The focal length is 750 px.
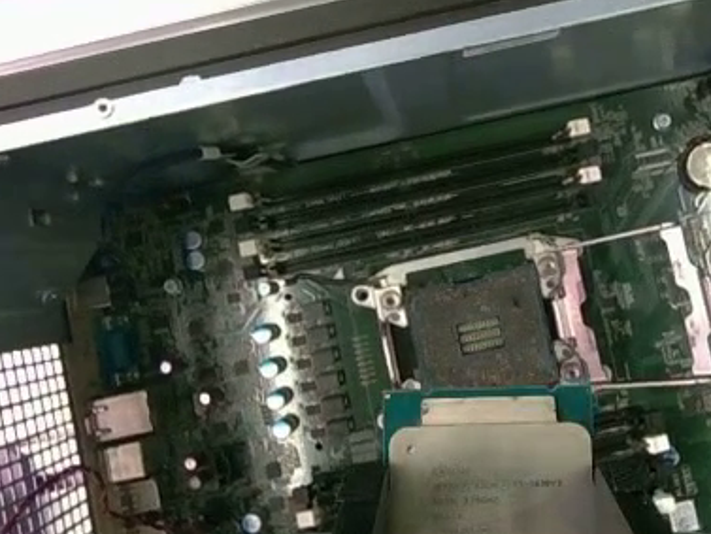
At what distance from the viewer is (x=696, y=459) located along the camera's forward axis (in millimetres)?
313

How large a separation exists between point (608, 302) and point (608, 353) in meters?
0.022

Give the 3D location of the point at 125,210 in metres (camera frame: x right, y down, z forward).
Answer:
(-0.102, -0.026, 0.348)

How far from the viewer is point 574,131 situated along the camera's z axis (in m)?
0.304

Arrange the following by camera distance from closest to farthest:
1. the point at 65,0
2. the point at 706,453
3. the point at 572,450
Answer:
the point at 572,450 → the point at 706,453 → the point at 65,0

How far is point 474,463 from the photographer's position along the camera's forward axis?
0.515ft

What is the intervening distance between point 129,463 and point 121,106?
0.575 ft

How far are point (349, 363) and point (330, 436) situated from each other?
3.2 cm

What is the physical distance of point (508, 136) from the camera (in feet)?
1.059

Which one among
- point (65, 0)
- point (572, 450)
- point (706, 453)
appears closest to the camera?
point (572, 450)

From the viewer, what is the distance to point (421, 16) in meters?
0.181

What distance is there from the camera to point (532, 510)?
154 mm

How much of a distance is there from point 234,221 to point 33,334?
0.284 ft

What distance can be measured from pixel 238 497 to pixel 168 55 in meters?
0.213

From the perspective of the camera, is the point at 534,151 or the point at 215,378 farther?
the point at 215,378

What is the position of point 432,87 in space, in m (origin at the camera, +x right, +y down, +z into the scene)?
(0.027, -0.062, 0.256)

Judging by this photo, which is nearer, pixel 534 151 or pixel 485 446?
pixel 485 446

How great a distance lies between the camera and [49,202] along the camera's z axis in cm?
27.0

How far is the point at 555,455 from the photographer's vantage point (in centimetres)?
15.4

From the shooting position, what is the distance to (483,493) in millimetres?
156

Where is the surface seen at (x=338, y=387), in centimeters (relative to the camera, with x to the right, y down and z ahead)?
(-0.6, 5.1, 32.9)

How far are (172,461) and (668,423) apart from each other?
0.215m

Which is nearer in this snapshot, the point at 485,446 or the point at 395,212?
the point at 485,446
